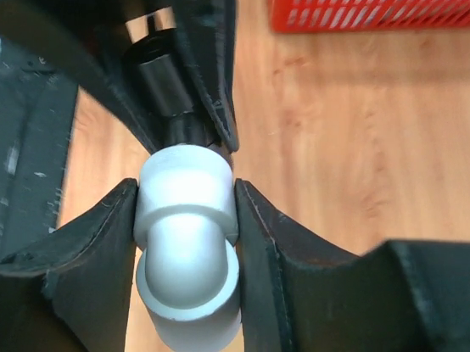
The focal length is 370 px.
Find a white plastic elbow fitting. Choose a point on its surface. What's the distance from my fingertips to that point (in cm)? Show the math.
Where the fingertips would meet: at (171, 190), depth: about 14.9 cm
White plastic elbow fitting: at (186, 216), depth: about 11.8 cm
Forward = object depth - fingertip depth = 11.8 - 14.9 = -3.1 cm
Right of the fingertips: about 0.6 cm
Down from the fingertips: about 0.5 cm
Distance = sqrt(forward^2 + right^2 + down^2) = sqrt((-3.1)^2 + 0.6^2 + 0.5^2) = 3.2 cm
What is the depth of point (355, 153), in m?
0.436
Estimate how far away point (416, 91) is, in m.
0.463
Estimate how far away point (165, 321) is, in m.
0.111
